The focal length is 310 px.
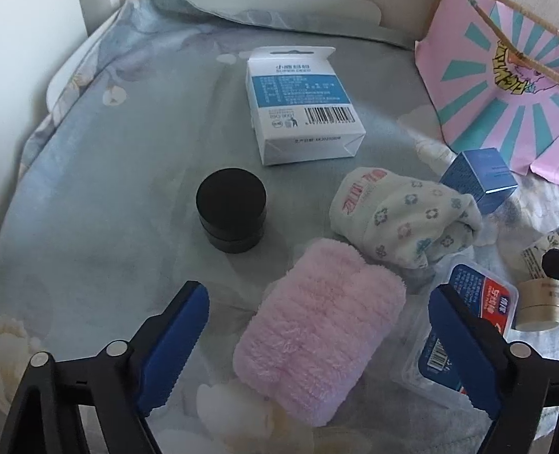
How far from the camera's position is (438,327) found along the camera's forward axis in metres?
0.092

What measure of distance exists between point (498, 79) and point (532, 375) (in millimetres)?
185

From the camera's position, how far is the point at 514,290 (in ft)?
0.436

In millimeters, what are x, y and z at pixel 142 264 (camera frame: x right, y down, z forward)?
(-74, 20, 154)

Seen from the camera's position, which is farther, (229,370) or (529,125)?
(529,125)

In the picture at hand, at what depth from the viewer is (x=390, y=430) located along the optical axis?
0.122m

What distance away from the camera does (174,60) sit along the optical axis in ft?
0.777

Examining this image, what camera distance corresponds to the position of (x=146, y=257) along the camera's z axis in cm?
15.6

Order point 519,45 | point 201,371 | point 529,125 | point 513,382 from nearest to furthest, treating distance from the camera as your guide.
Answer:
point 513,382, point 201,371, point 529,125, point 519,45

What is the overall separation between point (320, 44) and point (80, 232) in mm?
260

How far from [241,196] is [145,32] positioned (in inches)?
9.77

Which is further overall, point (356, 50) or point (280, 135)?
point (356, 50)

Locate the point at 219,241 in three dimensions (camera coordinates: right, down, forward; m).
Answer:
(-0.030, 0.007, 0.152)

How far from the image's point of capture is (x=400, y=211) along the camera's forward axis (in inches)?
5.25

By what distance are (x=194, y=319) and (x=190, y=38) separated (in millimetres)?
269

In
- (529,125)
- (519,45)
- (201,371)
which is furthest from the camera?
(519,45)

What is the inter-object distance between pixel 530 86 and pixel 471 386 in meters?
0.193

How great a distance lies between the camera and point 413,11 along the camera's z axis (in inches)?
10.17

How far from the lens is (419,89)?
0.799 ft

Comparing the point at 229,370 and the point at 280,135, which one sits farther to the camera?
the point at 280,135

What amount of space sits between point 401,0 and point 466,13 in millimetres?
110

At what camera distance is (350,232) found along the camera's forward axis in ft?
0.506

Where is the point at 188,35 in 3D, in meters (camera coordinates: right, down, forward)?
(-0.096, -0.185, 0.257)
